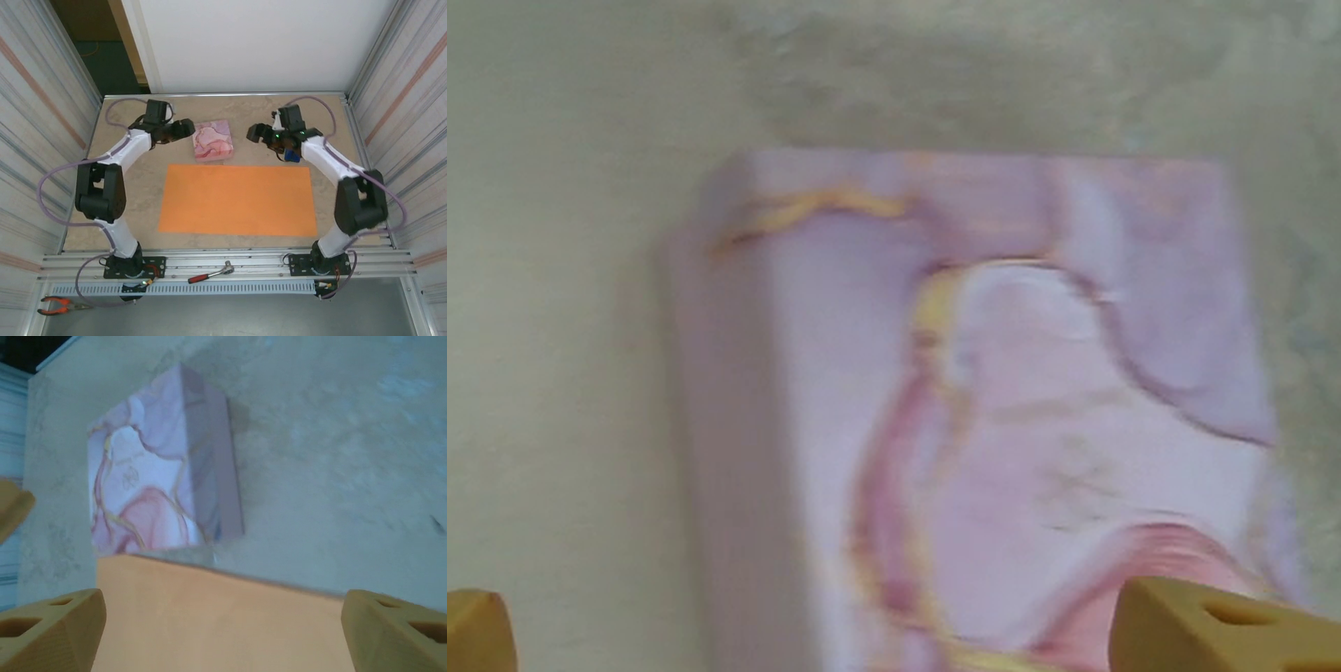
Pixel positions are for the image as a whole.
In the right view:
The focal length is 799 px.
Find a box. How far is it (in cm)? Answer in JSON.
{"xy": [1009, 452], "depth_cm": 17.7}
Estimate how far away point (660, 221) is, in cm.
22.2
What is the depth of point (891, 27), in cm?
26.8
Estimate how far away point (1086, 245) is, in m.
0.196
